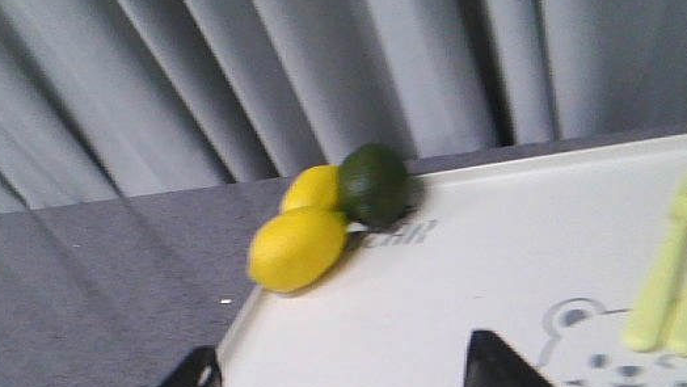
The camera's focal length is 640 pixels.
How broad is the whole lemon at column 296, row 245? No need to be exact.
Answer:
8 cm
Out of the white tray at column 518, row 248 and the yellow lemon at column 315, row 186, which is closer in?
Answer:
the white tray
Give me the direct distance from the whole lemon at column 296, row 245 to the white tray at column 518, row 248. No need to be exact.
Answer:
18 cm
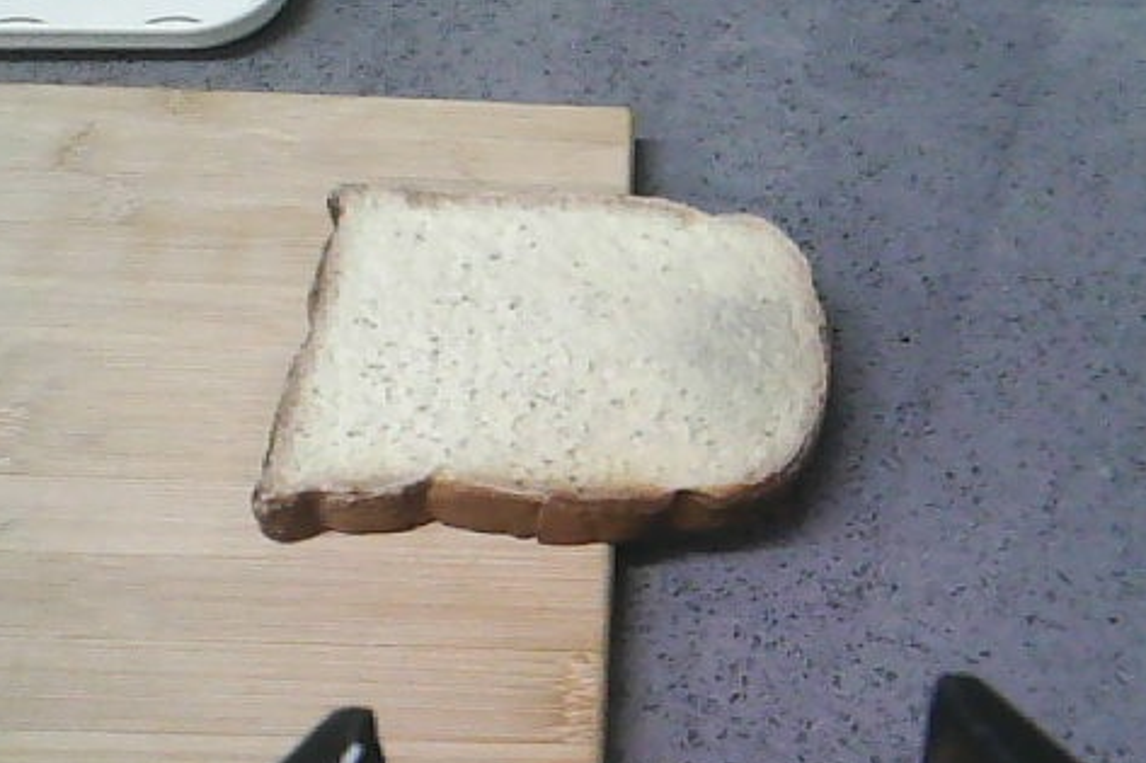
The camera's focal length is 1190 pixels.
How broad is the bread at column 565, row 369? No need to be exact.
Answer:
14 cm
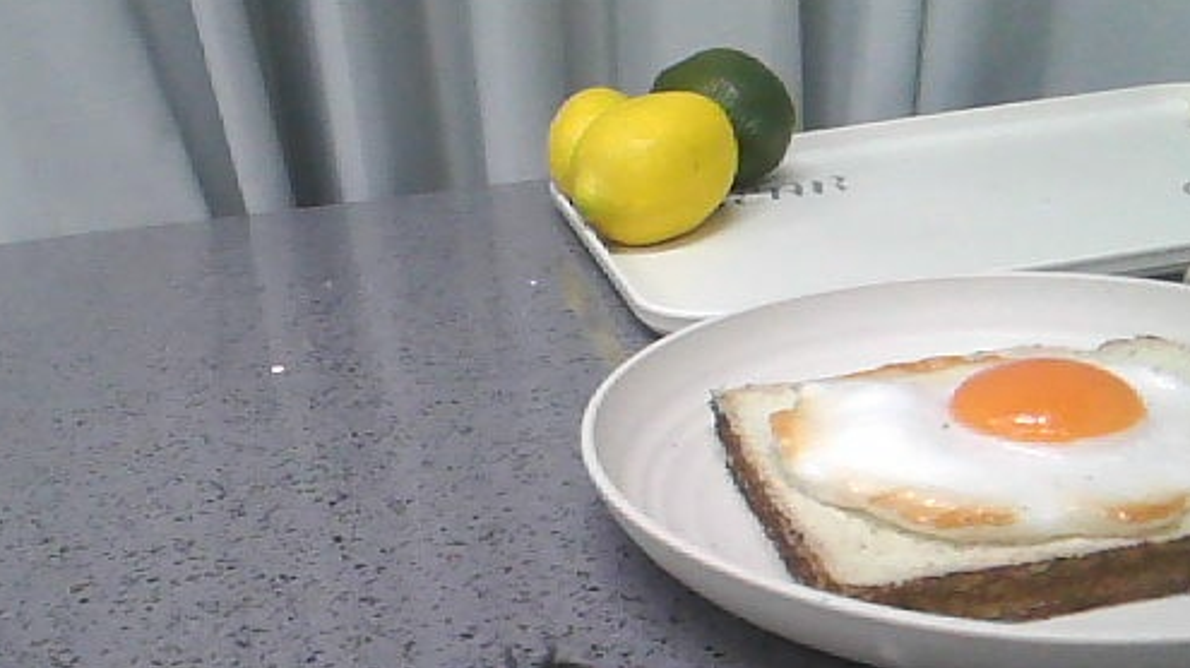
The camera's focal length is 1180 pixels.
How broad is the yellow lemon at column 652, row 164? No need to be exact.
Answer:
7 cm
